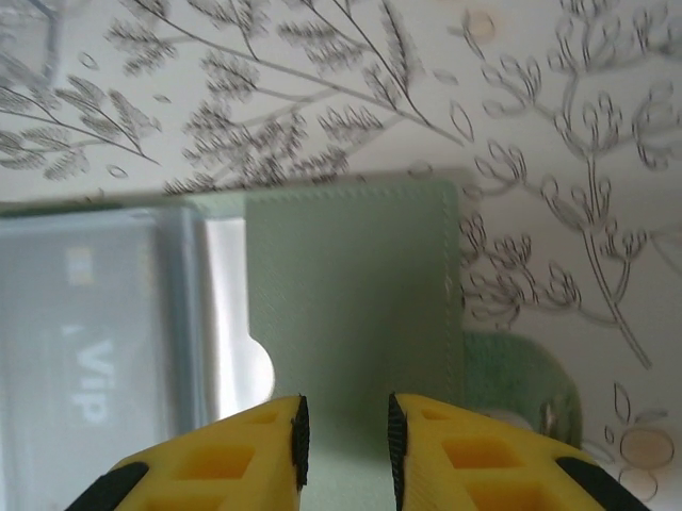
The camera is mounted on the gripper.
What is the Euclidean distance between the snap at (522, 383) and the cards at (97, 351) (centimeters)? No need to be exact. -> ~12 cm
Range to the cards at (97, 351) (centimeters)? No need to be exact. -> That's 12 cm.
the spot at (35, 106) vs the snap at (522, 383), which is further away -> The spot at (35, 106) is the farther one.
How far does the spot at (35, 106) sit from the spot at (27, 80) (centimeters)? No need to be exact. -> 1 cm or so.
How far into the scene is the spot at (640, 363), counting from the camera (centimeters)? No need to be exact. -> Estimated at 11 cm.
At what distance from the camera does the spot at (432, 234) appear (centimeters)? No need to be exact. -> The spot at (432, 234) sits about 12 cm away.
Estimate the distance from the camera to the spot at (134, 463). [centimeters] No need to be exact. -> Approximately 6 cm.
